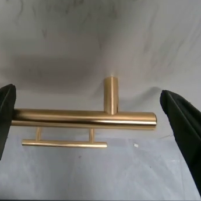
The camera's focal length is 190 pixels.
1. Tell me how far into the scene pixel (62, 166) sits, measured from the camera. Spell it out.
forty-six centimetres
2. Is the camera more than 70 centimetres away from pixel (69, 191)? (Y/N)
N
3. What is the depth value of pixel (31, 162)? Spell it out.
forty-six centimetres
